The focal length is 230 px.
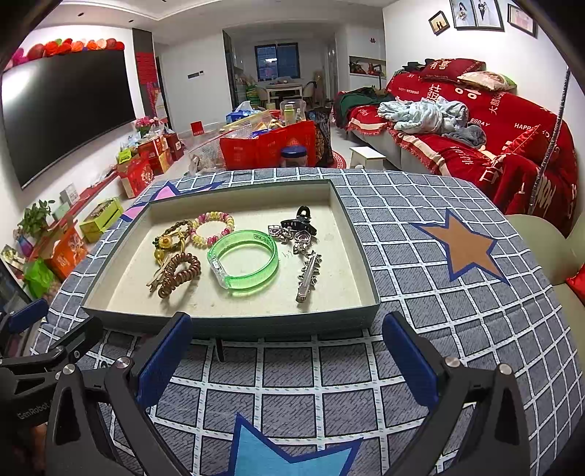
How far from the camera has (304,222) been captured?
0.852ft

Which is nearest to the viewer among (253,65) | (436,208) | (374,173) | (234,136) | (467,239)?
(467,239)

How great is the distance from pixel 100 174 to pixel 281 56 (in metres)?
4.922

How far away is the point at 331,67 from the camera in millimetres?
3916

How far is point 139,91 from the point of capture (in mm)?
2066

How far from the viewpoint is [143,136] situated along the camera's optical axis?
1.999 metres

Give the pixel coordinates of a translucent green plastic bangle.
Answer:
[243, 262]

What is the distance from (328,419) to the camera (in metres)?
0.121

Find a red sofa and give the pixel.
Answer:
(494,128)

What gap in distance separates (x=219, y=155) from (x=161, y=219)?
541 mm

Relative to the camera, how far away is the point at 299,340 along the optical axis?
17.1cm

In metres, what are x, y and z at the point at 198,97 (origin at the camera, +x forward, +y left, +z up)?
(3.515, 1.777, 3.069)

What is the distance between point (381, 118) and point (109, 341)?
6.704 ft

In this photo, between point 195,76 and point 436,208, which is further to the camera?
point 195,76

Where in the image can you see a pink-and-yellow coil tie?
(213, 229)

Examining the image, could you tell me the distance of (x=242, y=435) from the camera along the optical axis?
0.115 meters

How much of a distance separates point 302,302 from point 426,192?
12.51 inches

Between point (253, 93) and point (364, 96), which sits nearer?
point (364, 96)

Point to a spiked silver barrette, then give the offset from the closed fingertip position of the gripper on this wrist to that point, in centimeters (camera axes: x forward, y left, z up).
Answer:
(308,276), offset (7.7, -1.9, 1.2)

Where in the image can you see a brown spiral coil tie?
(179, 275)

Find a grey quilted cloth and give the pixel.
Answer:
[421,330]

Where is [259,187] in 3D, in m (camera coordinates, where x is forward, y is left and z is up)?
(0.309, 0.038, 0.088)

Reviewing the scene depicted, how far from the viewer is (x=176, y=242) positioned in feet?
0.878
